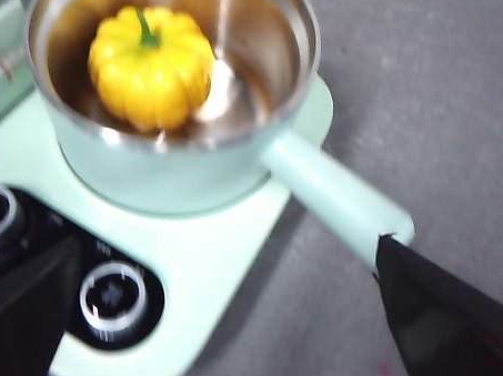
Which direction of camera yaw, right or left, would take the knob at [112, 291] farther from the middle of the image?
Answer: right
If the gripper and the knob were listed in the camera's left-to-right order, would the knob come last?
Answer: no
